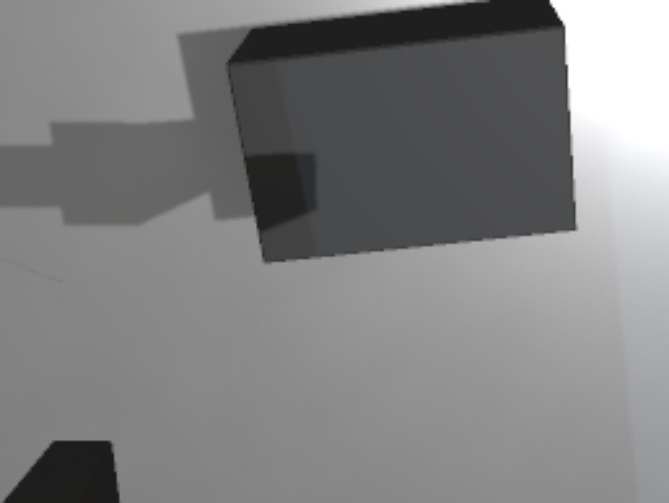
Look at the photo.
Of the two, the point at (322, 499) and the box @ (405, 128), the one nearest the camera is the box @ (405, 128).
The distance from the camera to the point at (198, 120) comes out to 35.8 cm.
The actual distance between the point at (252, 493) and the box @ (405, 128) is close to 17.8 cm.
